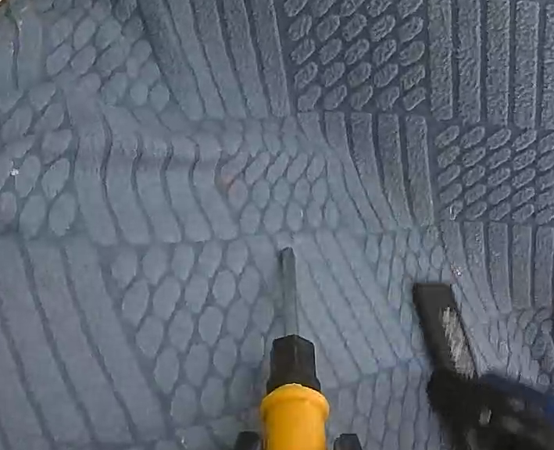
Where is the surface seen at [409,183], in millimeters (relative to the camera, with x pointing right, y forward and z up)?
(62, 276, 20)

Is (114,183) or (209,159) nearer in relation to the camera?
(114,183)

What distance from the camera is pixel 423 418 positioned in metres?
0.222

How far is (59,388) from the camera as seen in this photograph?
0.458ft

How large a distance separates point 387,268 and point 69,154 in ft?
0.467

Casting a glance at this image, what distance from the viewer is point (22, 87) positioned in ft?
0.563

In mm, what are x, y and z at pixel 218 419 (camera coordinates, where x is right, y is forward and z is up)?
(-17, 165, -56)

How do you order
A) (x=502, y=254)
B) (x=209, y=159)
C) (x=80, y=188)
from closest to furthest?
(x=80, y=188), (x=209, y=159), (x=502, y=254)

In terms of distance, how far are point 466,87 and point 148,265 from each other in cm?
15.0

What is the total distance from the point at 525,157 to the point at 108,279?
0.190 metres

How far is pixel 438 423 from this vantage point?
0.226m

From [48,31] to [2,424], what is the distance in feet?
0.425

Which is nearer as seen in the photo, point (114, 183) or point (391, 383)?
point (114, 183)

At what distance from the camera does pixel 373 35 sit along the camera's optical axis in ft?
0.751

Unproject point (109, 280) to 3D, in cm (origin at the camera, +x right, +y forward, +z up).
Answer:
(-4.8, 16.4, -1.5)

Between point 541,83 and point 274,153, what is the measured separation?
11.6 cm

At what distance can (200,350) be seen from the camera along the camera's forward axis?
0.567 ft

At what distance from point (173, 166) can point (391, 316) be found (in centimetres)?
10.7

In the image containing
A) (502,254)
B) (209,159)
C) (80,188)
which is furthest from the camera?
(502,254)

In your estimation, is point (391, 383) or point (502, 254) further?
point (502, 254)

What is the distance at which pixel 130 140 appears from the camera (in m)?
0.191

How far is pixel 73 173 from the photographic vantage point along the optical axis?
0.564 feet

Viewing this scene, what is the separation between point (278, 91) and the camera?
0.248m
